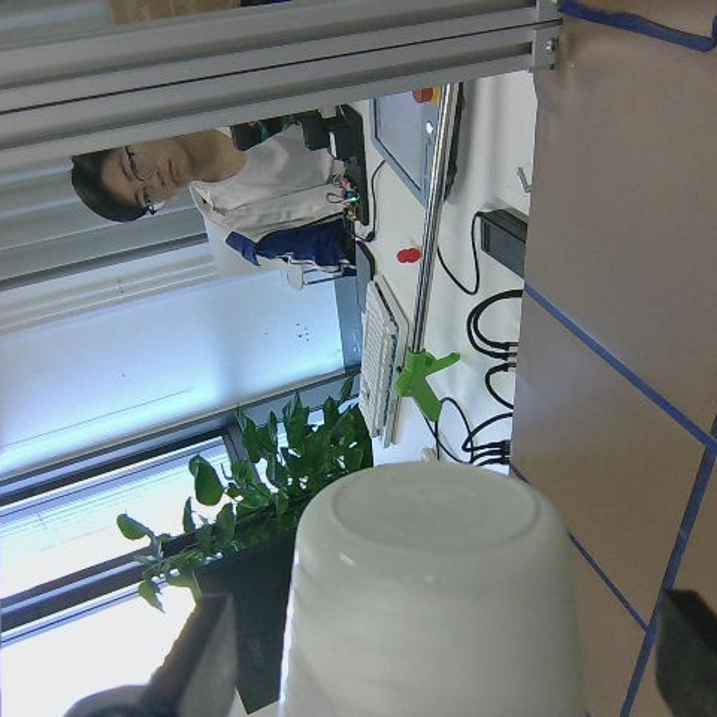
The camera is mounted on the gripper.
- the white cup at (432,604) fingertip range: 1.6 in
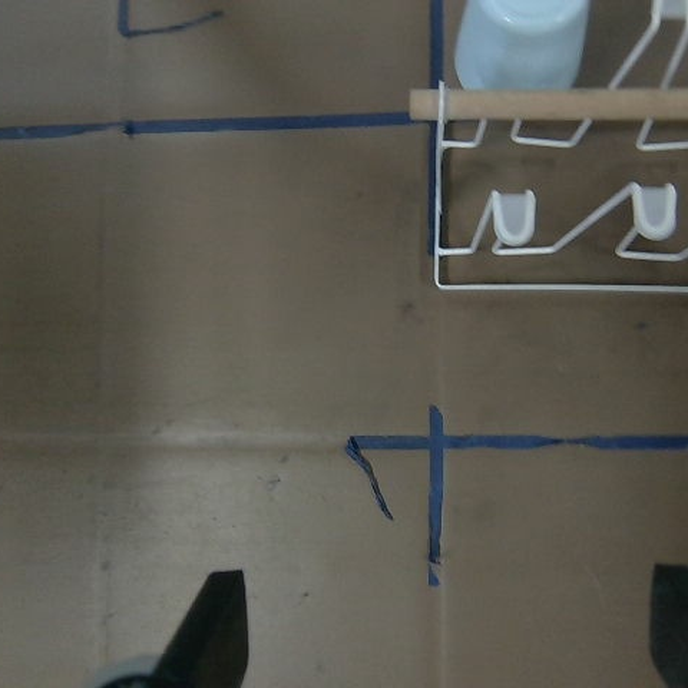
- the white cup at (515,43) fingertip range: 11.0 in
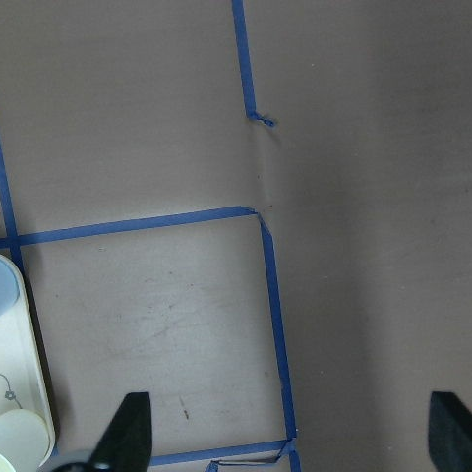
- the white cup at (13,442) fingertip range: 13.5 in
